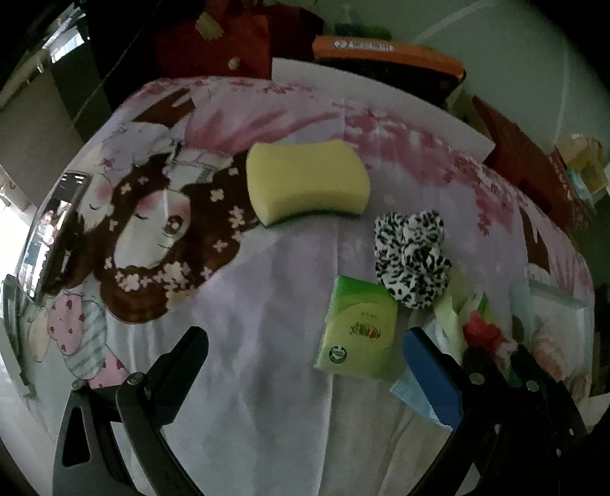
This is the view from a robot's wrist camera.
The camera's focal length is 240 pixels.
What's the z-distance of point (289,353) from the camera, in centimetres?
14.9 cm
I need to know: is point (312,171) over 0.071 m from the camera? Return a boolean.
true
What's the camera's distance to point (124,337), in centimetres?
13.6 cm
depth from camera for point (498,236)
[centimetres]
22.3 cm
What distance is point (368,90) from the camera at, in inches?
11.2 in
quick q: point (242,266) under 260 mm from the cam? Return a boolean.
true
